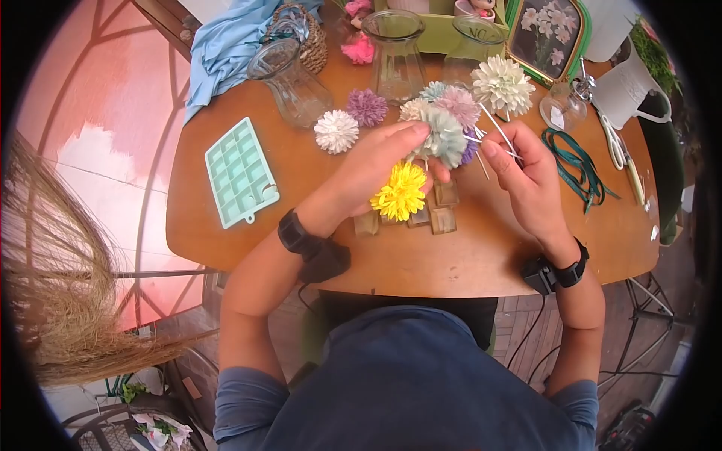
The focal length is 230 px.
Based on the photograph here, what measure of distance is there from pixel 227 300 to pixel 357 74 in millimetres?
435

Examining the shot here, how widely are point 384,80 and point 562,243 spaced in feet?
1.107

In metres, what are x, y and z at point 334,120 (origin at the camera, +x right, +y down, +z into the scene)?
(-0.031, -0.151, 0.303)

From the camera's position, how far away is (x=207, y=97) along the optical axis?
0.383 metres

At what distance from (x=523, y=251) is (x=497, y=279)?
0.192ft

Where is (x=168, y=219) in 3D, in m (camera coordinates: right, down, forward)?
(-0.453, -0.019, 0.425)

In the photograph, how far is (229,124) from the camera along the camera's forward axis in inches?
15.84

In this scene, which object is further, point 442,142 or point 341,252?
point 341,252

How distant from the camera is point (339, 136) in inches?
11.93

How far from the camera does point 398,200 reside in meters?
0.222

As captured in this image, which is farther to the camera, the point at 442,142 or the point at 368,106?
the point at 368,106

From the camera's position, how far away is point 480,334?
447 mm

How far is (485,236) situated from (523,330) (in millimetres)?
1101

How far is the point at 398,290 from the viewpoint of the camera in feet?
1.021

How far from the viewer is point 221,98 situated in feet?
1.393

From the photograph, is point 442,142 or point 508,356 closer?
point 442,142

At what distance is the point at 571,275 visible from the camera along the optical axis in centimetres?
18.6

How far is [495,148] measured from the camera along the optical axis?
0.170m

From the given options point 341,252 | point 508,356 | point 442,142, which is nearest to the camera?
point 442,142

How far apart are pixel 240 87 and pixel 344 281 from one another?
47.6 cm

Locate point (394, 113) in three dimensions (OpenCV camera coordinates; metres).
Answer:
(0.059, -0.176, 0.326)

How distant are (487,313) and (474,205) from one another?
1.106 feet

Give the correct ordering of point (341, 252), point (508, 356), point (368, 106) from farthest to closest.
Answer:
point (508, 356) → point (368, 106) → point (341, 252)
